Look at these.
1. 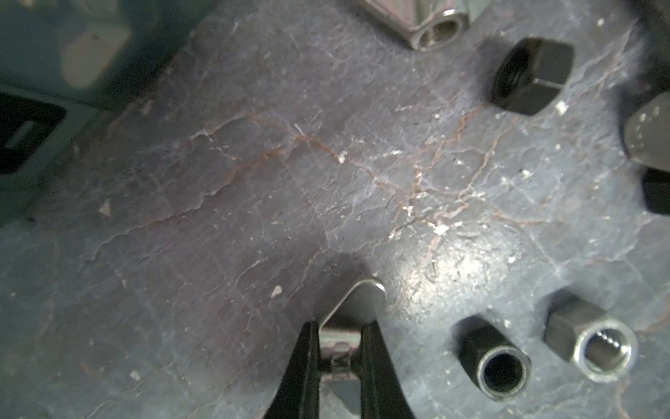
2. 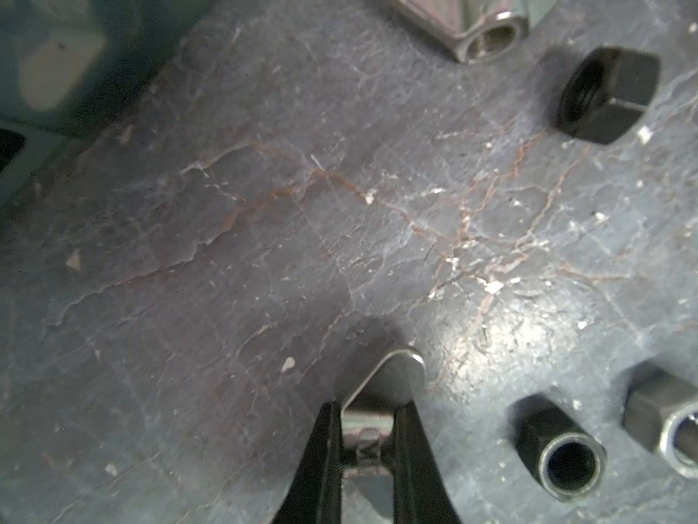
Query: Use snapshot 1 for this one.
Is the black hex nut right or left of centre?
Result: right
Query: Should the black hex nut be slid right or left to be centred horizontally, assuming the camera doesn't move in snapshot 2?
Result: left
